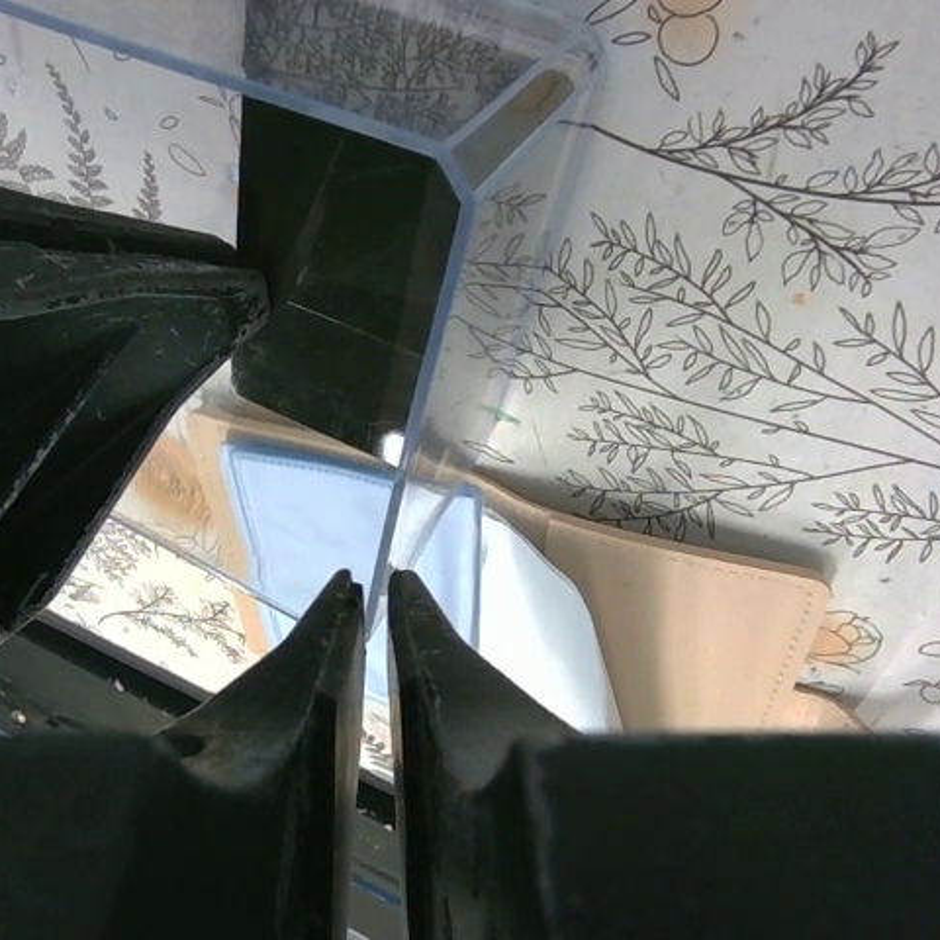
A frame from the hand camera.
the card holder located at x=696, y=629 horizontal side vs hand: right
remaining gripper advance to the card holder located at x=696, y=629: 16 mm
